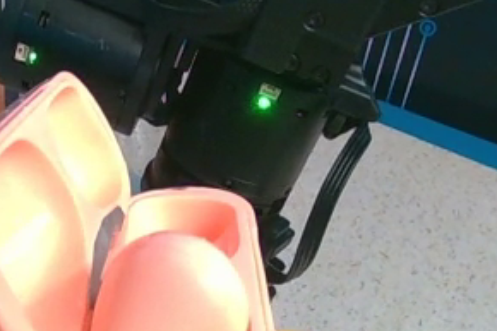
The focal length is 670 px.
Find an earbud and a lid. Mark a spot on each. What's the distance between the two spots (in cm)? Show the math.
Earbud: pixel (172, 311), depth ~ 5.7 cm
Lid: pixel (29, 228), depth ~ 6.7 cm
Gap across the image ~ 1.5 cm
Depth gap = 6.7 - 5.7 = 1.0 cm
Total distance = sqrt(gap across the image**2 + depth gap**2) = sqrt(1.5**2 + 1.0**2) = 1.8 cm
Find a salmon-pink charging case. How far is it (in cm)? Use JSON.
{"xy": [60, 177], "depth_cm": 7.9}
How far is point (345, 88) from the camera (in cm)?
24.4
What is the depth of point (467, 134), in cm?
70.8
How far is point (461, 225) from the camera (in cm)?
55.1
